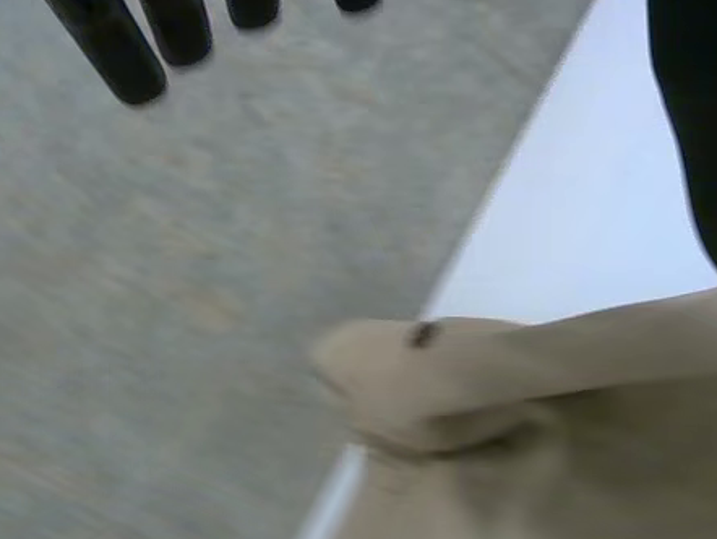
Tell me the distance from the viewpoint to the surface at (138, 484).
478 mm
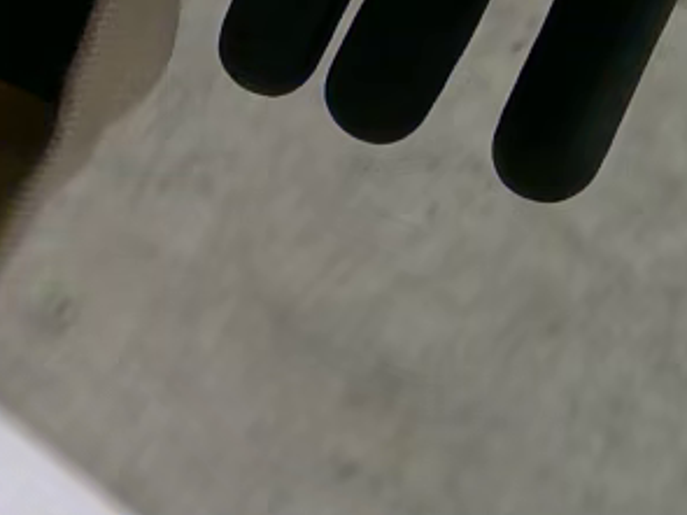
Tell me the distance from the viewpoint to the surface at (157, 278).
557 mm
